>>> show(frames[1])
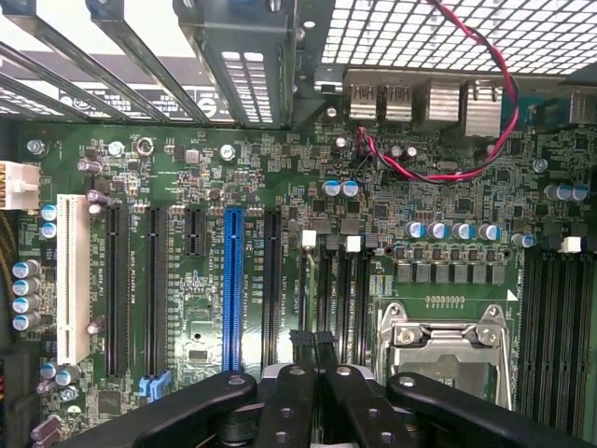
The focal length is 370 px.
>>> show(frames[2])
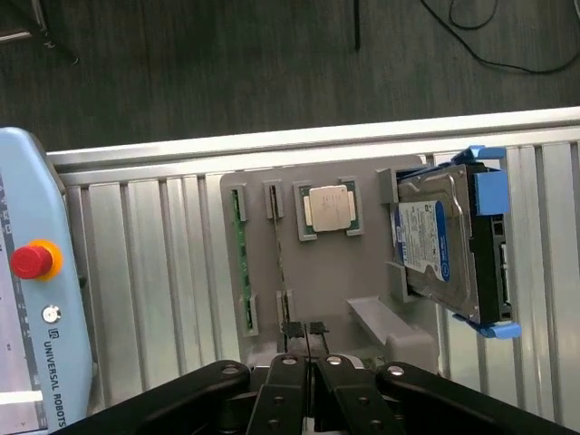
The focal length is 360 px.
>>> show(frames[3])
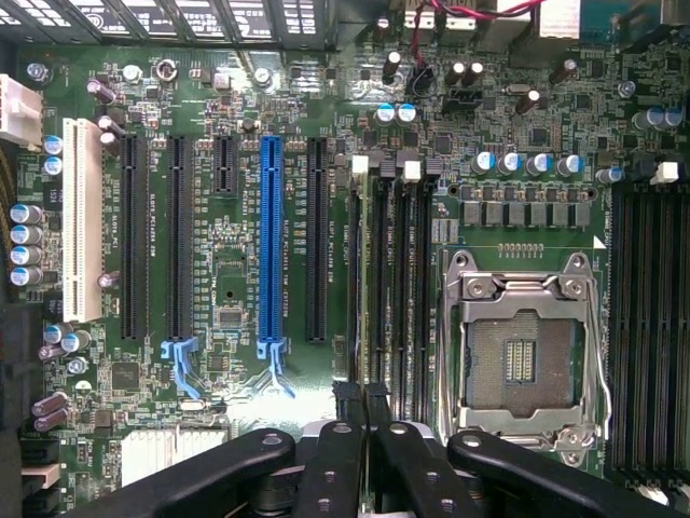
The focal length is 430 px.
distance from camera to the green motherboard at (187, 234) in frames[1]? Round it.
19 cm
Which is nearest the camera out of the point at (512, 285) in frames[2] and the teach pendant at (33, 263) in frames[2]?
the teach pendant at (33, 263) in frames[2]
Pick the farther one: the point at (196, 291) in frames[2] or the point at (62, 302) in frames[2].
the point at (196, 291) in frames[2]
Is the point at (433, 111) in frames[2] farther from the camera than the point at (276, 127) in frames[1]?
yes
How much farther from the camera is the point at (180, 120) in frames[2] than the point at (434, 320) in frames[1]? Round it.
100 cm
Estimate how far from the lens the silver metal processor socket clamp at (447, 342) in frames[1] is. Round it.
20 cm
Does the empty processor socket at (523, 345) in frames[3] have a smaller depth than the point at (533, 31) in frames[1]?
no
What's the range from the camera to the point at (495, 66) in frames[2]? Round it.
127 cm
